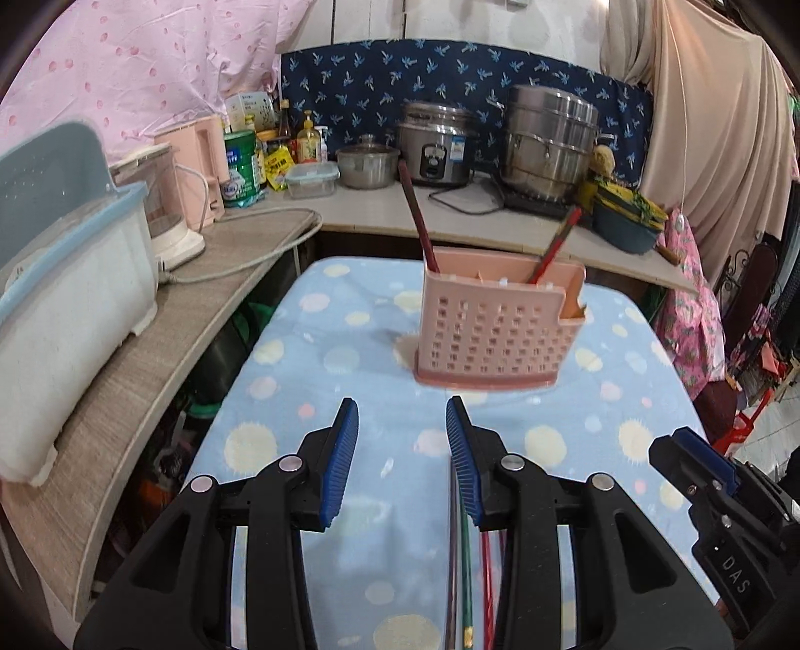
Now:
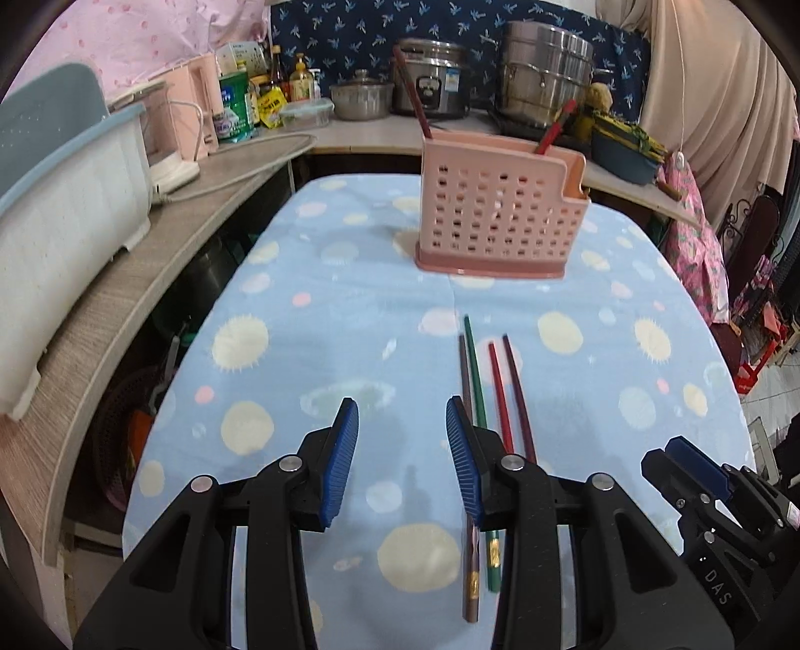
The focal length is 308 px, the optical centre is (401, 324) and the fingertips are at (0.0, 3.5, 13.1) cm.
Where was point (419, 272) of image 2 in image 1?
[417, 385]
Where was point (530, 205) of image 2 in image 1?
[526, 330]
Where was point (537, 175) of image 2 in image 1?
[535, 304]
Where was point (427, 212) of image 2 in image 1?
[426, 335]
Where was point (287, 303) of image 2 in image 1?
[293, 413]
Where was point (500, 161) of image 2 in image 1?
[499, 295]
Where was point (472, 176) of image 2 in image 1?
[471, 308]
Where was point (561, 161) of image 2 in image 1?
[560, 288]
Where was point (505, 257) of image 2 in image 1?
[499, 374]
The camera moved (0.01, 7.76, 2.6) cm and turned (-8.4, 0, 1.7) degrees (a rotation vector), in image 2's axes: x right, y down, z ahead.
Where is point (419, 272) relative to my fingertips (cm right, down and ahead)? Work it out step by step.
Same point in image 1: (417, 385)
Lens distortion: small
Corrected for the turn = (417, 385) rotated by (8.4, 0, -1.7) degrees = (418, 339)
Disparity in y = 339 - 272 = 67 px
Pixels from centre = 339 - 324 = 15 px
Depth = (focal length * move down - pixels from centre * move ahead) / disparity = (308 * 7.76 - 15 * 2.6) / 67 = (2390.08 - 39) / 67 = 2351.08 / 67 = 35.1 cm
Right of the camera = (x - centre x) * depth / focal length = (419 - 401) * 35.1 / 308 = 2.1 cm
Down from the camera = (y - centre y) * depth / focal length = (272 - 324) * 35.1 / 308 = -5.9 cm
Offset = (right, down, depth) - fingertips = (2.1, -5.9, 35.1) - (0.0, 3.5, 13.1) = (2.1, -9.4, 22.0) cm
Is that point where the fingertips would close? no
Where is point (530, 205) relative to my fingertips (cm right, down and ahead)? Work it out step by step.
Same point in image 1: (526, 330)
Lens distortion: too large to triangulate
Depth ≈ 27.2 cm
Right of the camera ≈ 12.9 cm
Down from the camera ≈ -11.9 cm
Offset = (right, down, depth) - fingertips = (12.9, -11.9, 27.2) - (0.0, 3.5, 13.1) = (12.9, -15.4, 14.1) cm
Is that point where the fingertips would close? no
